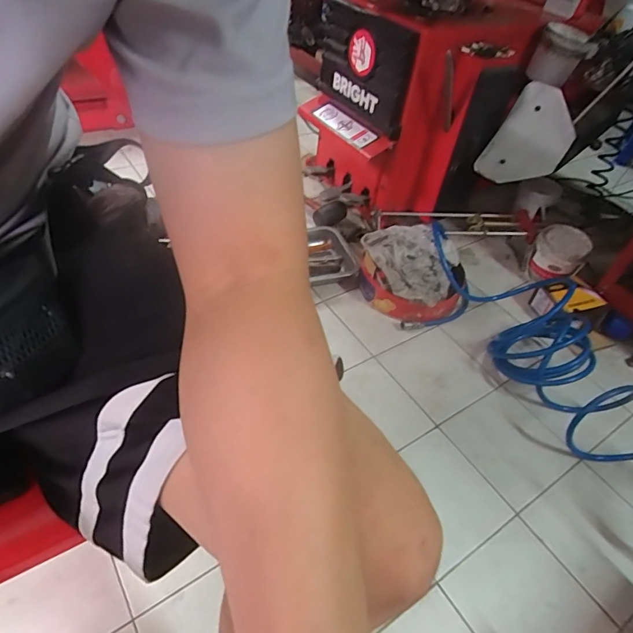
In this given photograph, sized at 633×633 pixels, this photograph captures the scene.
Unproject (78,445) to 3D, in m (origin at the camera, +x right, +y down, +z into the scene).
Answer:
(-0.163, 0.088, 0.309)

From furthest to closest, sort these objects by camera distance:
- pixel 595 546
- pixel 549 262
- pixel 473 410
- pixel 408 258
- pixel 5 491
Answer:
pixel 549 262, pixel 408 258, pixel 473 410, pixel 595 546, pixel 5 491

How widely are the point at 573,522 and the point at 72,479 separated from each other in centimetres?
78.0

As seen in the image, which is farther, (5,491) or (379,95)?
(379,95)

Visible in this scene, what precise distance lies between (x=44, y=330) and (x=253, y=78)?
0.207m

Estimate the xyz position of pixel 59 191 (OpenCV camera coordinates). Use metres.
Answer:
(-0.193, -0.094, 0.340)

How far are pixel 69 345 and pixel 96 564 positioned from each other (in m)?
0.514

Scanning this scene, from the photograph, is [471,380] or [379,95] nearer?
[471,380]

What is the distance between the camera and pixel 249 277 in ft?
0.779

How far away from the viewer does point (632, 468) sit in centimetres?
81.7

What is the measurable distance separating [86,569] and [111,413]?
0.534m

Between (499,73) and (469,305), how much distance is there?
19.90 inches

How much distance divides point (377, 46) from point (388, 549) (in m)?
1.082

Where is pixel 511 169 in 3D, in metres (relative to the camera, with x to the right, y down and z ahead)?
(0.433, -0.327, 1.002)

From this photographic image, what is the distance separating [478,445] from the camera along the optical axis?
0.854 metres

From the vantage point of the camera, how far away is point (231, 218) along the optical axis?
23.1 cm

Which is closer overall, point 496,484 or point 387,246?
point 496,484

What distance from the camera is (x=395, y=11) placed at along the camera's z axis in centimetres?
100.1

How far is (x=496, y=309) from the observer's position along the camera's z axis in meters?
1.100

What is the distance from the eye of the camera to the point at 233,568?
189 mm

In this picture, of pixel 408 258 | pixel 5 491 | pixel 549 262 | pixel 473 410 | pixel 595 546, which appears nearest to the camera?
pixel 5 491

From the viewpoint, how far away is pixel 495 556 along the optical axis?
2.363 ft

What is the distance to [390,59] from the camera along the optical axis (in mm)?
1000
